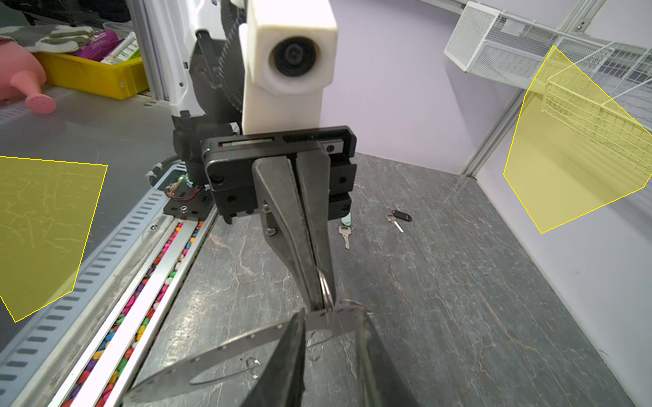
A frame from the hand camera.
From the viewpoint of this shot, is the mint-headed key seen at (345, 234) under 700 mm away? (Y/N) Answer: Y
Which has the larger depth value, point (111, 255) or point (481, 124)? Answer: point (481, 124)
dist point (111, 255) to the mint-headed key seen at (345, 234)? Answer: 375 mm
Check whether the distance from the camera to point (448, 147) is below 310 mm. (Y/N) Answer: N
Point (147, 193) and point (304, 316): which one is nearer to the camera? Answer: point (304, 316)
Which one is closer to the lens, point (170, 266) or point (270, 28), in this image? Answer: point (270, 28)
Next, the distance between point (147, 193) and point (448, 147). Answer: 829 mm
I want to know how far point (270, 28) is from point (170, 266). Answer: 375 mm
